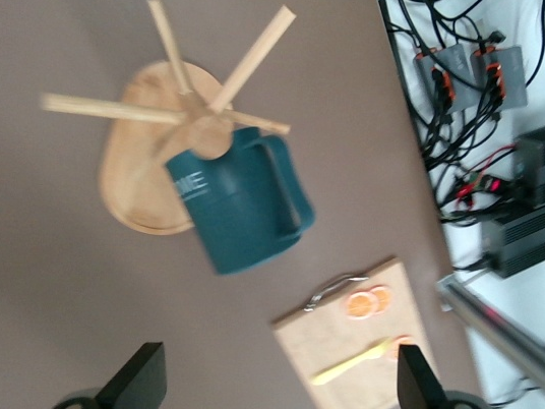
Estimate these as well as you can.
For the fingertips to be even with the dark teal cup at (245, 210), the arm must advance 11.9 centimetres.
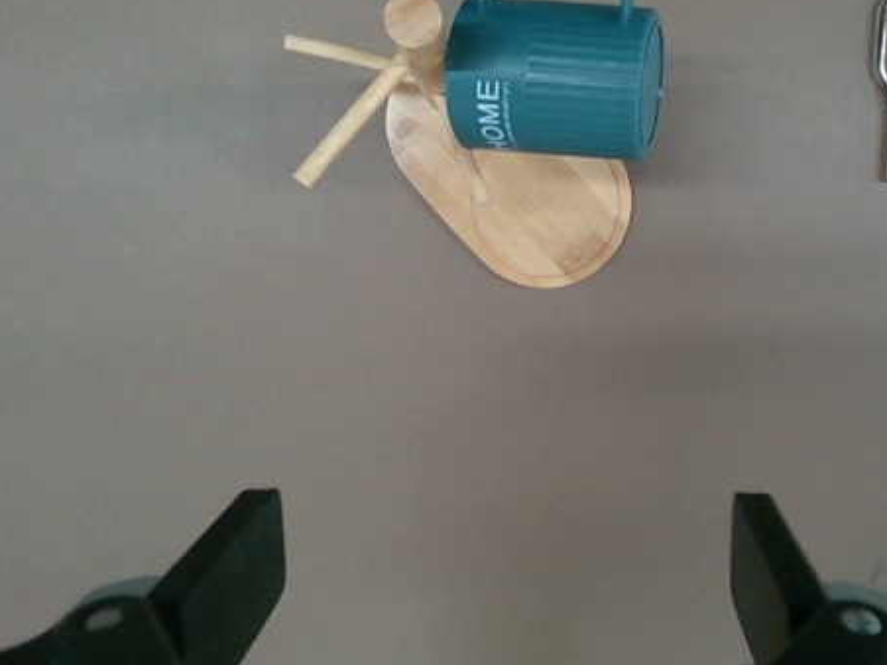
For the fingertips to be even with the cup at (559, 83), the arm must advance 20.7 centimetres.
